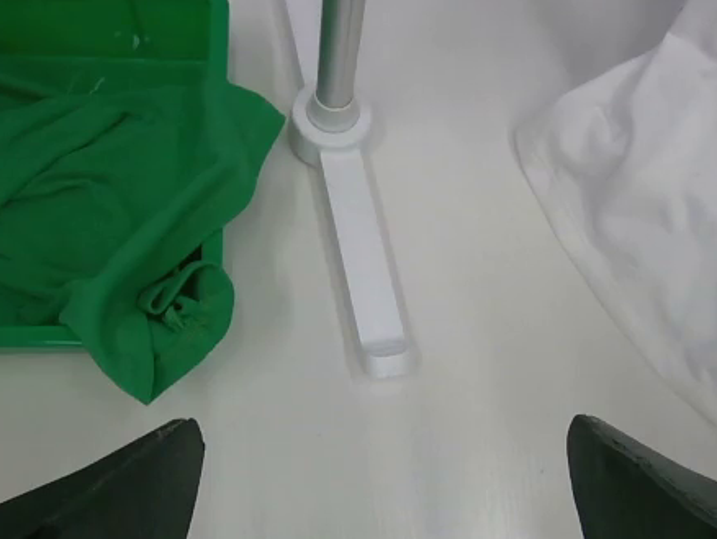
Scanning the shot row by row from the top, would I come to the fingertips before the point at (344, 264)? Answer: No.
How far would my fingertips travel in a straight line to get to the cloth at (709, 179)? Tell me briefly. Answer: approx 36.8 cm
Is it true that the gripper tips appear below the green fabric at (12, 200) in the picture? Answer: Yes.
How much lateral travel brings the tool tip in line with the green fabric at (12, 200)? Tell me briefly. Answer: 24.2 cm to the left, approximately.
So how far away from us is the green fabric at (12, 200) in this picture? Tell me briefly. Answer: Roughly 41.2 cm from the viewpoint.
